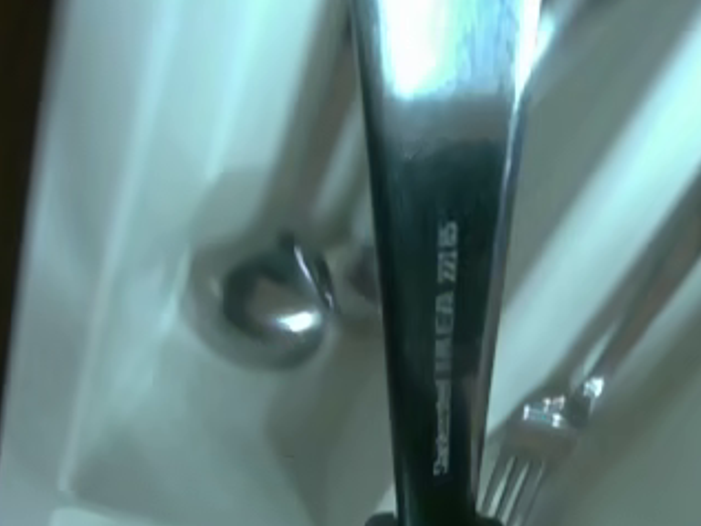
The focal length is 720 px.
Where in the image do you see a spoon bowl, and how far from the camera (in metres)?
(270, 306), 0.240 metres

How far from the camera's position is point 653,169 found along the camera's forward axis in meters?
0.204

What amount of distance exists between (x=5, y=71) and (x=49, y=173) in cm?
6.1

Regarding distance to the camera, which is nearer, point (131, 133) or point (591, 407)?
point (131, 133)

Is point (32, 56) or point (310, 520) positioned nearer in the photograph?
point (32, 56)

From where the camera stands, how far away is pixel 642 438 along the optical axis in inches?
10.17

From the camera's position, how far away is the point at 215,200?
23.2 centimetres

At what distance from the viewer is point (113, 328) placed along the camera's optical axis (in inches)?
8.64

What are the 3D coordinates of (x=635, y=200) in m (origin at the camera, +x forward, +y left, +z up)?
(0.210, -0.087, 0.019)

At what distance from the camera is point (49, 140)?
16.9 cm

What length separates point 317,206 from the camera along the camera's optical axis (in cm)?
22.4

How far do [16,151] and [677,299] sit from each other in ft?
0.703

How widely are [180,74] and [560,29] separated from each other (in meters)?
0.096

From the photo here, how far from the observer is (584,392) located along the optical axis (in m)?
0.257

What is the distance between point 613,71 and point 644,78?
0.033 ft

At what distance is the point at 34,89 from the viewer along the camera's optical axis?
0.714 ft

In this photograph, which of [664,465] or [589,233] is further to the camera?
[664,465]

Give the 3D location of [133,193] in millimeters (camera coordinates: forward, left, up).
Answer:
(179, 51, 16)
